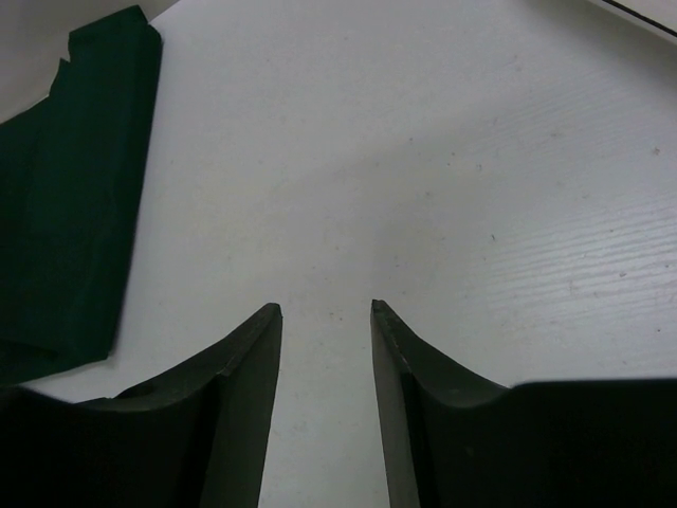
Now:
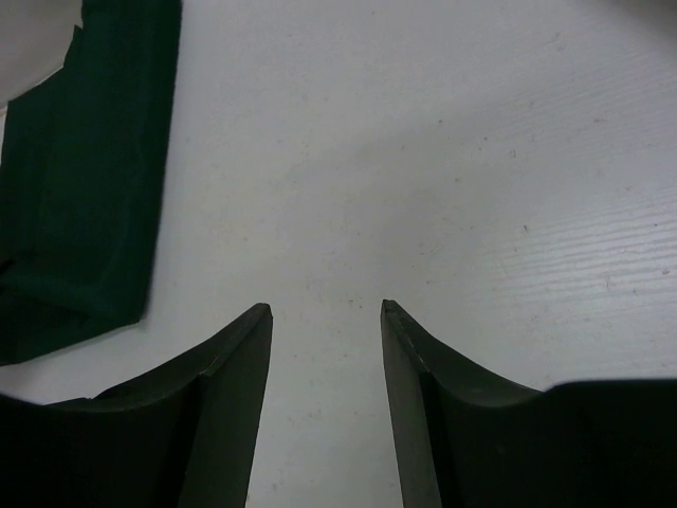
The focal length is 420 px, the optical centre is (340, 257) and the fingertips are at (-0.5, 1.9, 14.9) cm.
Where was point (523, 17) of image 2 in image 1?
[483, 40]
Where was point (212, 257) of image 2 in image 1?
[195, 277]
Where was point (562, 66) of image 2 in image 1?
[521, 84]
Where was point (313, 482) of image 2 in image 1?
[300, 493]
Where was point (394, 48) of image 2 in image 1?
[365, 70]
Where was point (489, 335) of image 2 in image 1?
[463, 340]
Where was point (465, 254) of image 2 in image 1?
[438, 264]
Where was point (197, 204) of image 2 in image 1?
[179, 226]
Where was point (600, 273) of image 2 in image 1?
[563, 278]
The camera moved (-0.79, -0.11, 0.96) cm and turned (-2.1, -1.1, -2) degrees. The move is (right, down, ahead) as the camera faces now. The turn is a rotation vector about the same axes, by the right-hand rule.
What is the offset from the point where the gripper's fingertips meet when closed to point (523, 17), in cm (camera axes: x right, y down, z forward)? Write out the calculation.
In image 1: (483, 40)
Lens distortion: small
With the camera's turn undone = (483, 40) rotated by (2.1, 1.1, 2) degrees = (503, 24)
Disparity in x = 503 - 523 = -20 px
Pixels from centre = 503 - 340 = 163 px
Depth = (focal length * move right - pixels from centre * move ahead) / disparity = (420 * (-0.79) - 163 * 0.96) / (-20) = (-331.8 - 156.48) / (-20) = -488.28 / (-20) = 24.4 cm
Right of the camera ~ 10.8 cm
Down from the camera ~ -14.1 cm
From the fingertips = (right, down, depth) - fingertips = (10.8, -14.1, 24.4) - (-0.5, 1.9, 14.9) = (11.3, -16.0, 9.5) cm
Between the fingers? no
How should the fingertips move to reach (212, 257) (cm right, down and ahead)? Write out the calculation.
In image 1: (195, 277)
Lens distortion: small
With the camera's turn undone = (195, 277) rotated by (2.1, 1.1, 2) degrees = (204, 257)
Disparity in x = 204 - 212 = -8 px, too small to triangulate
Depth by eye ~ 32.7 cm
Right of the camera = (x - centre x) * depth / focal length = (212 - 340) * 32.7 / 420 = -10.0 cm
Down from the camera = (y - centre y) * depth / focal length = (257 - 257) * 32.7 / 420 = 0.0 cm
From the fingertips = (right, down, depth) - fingertips = (-10.0, 0.0, 32.7) - (-0.5, 1.9, 14.9) = (-9.5, -1.9, 17.8) cm
Between the fingers? no
